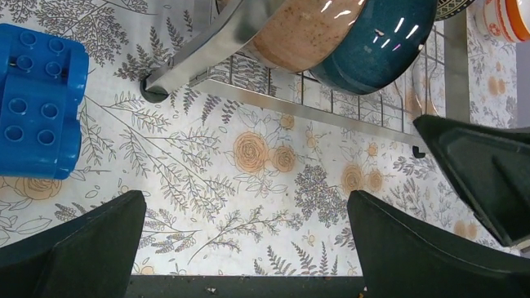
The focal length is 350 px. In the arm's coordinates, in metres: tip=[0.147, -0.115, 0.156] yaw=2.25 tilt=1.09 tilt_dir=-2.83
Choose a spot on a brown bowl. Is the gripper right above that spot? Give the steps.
Brown bowl: pixel (308, 27)
Where the gripper would land: (141, 189)
Error right in the image: about 0.059 m
Error up in the image: about 0.098 m
Image right, in the arm's axes = (cos(yaw), sin(yaw)) = (cos(2.25), sin(2.25)) = (-0.628, 0.778)
Image up, in the arm's axes = (-sin(yaw), cos(yaw)) = (-0.778, -0.628)
Move = error right * image right + error up * image up = 0.059 * (-0.628, 0.778) + 0.098 * (-0.778, -0.628) = (-0.113, -0.016) m
New position = tip + move = (0.147, -0.115) + (-0.113, -0.016) = (0.034, -0.131) m
Length of the move = sqrt((-0.113)^2 + (-0.016)^2) = 0.114 m
Lined up (within 0.02 m)? 0.114 >= 0.02, so no
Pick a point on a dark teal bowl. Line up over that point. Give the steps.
Dark teal bowl: pixel (380, 47)
Where the gripper would land: (141, 189)
Error right in the image: about 0.128 m
Error up in the image: about 0.101 m
Image right, in the arm's axes = (cos(yaw), sin(yaw)) = (cos(2.25), sin(2.25)) = (-0.628, 0.778)
Image up, in the arm's axes = (-sin(yaw), cos(yaw)) = (-0.778, -0.628)
Move = error right * image right + error up * image up = 0.128 * (-0.628, 0.778) + 0.101 * (-0.778, -0.628) = (-0.159, 0.036) m
New position = tip + move = (0.147, -0.115) + (-0.159, 0.036) = (-0.012, -0.079) m
Length of the move = sqrt((-0.159)^2 + 0.036^2) = 0.163 m
Already lined up (within 0.02 m)? 0.163 >= 0.02, so no
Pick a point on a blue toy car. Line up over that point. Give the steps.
Blue toy car: pixel (26, 131)
Where the gripper would land: (141, 189)
Error right in the image: about -0.079 m
Error up in the image: about 0.034 m
Image right, in the arm's axes = (cos(yaw), sin(yaw)) = (cos(2.25), sin(2.25)) = (-0.628, 0.778)
Image up, in the arm's axes = (-sin(yaw), cos(yaw)) = (-0.778, -0.628)
Move = error right * image right + error up * image up = -0.079 * (-0.628, 0.778) + 0.034 * (-0.778, -0.628) = (0.023, -0.083) m
New position = tip + move = (0.147, -0.115) + (0.023, -0.083) = (0.170, -0.198) m
Length of the move = sqrt(0.023^2 + (-0.083)^2) = 0.086 m
Already lined up (within 0.02 m)? 0.086 >= 0.02, so no
